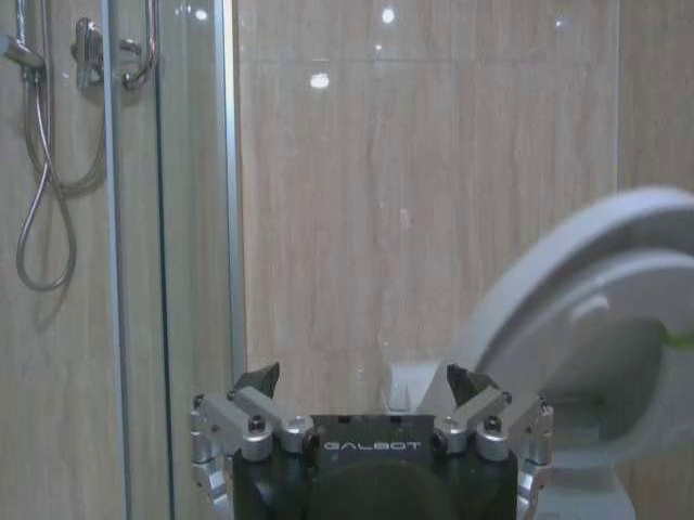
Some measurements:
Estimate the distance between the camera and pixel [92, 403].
0.951 metres.

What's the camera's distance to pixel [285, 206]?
0.968 metres.

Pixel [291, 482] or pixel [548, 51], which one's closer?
Pixel [291, 482].

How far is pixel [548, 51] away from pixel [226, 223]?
0.951 metres.

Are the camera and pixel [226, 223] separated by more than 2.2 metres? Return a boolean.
False

